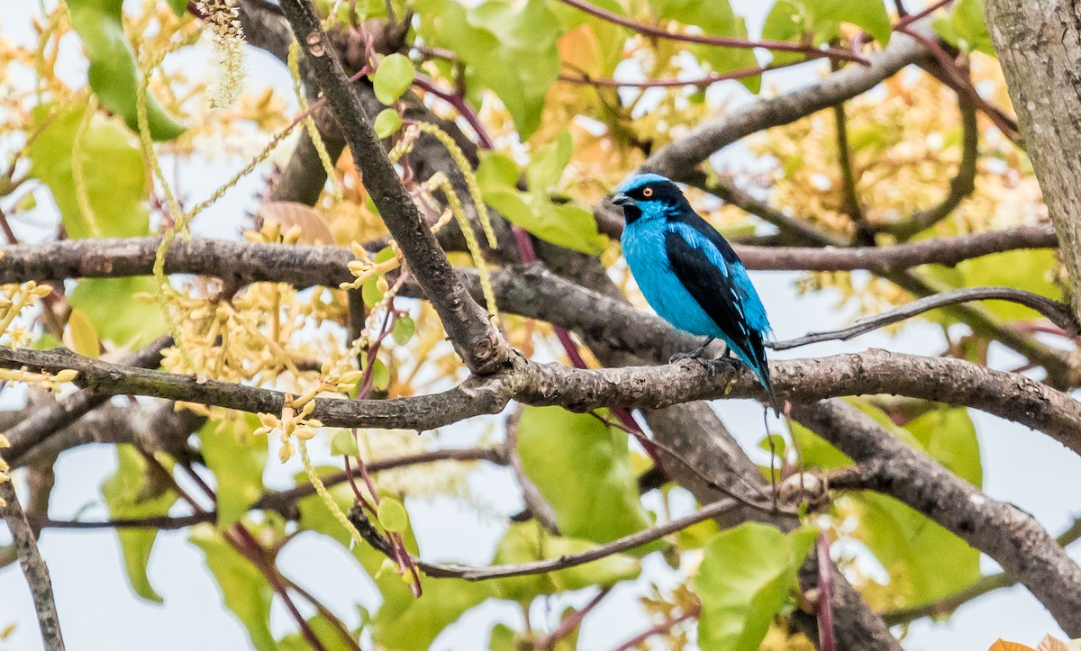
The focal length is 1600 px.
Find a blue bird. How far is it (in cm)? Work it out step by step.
Location: (692, 272)
Edge pixels: (625, 183), (776, 408)
Apparent span = sqrt((776 - 625)^2 + (408 - 183)^2) = 271 px
Physical span: about 10.5 cm
Distance = focal length * physical span / apparent span = 1600 * 10.5 / 271 = 62.0 cm
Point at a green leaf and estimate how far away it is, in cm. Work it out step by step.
Location: (903, 526)
Edge pixels: (881, 411), (931, 599)
Apparent span = sqrt((931 - 881)^2 + (599 - 411)^2) = 195 px
Physical span: about 7.8 cm
Distance = focal length * physical span / apparent span = 1600 * 7.8 / 195 = 64.0 cm
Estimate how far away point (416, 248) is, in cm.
41.6
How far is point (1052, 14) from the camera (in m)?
0.504
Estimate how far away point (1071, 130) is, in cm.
50.7
